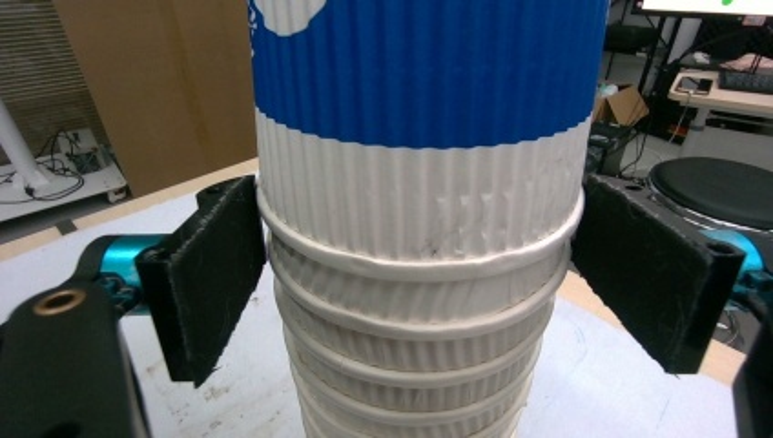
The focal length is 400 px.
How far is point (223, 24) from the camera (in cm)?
179.4
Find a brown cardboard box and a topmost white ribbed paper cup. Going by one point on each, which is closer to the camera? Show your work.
Brown cardboard box: pixel (163, 50), depth ≈ 168.8 cm
Topmost white ribbed paper cup: pixel (425, 95), depth ≈ 5.3 cm
Depths: 5.3 < 168.8
Closer: topmost white ribbed paper cup
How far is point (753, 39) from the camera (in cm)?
130.5
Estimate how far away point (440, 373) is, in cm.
7.6
